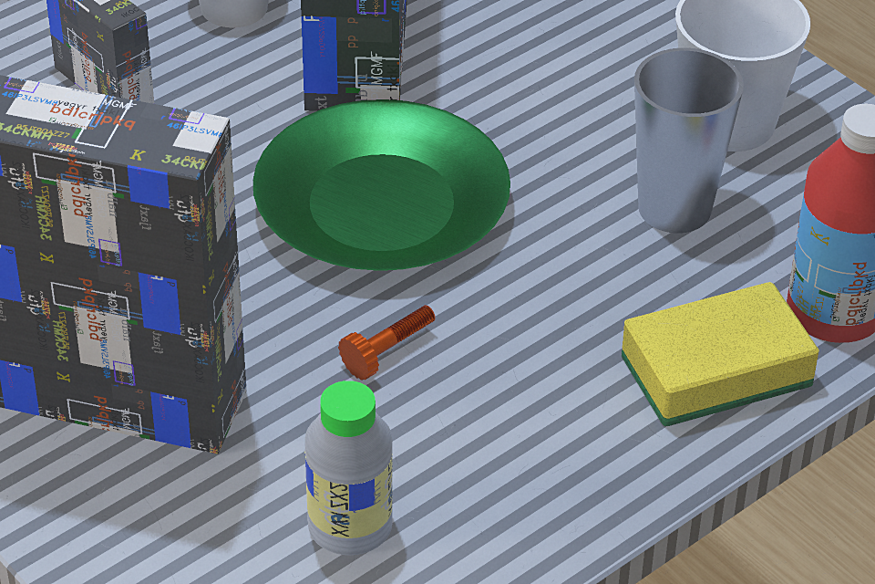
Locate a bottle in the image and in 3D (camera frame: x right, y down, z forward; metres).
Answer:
(349, 472), at (-0.048, 0.098, 1.300)

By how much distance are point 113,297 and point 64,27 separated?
346 mm

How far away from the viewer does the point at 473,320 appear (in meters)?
1.486

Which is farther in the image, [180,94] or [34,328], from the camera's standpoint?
[180,94]

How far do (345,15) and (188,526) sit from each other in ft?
1.273

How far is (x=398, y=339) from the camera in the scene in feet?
4.768

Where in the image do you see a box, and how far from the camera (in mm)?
(102, 46), 1586 mm

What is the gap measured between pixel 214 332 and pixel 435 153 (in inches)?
11.71

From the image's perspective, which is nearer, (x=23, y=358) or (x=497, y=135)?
(x=23, y=358)

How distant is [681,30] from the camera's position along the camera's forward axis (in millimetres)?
1556

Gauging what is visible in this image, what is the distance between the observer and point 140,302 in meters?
1.329

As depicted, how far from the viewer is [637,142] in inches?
59.72

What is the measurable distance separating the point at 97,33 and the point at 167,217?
343mm

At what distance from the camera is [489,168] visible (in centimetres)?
156.3

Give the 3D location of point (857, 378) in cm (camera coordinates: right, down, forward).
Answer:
(25.7, 5.3, 145.4)

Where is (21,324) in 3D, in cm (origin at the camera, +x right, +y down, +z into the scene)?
(-24.0, 1.9, 136.9)

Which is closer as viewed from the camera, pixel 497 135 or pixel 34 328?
pixel 34 328

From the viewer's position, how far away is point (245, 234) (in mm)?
1540

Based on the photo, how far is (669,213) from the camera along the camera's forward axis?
153.3 cm
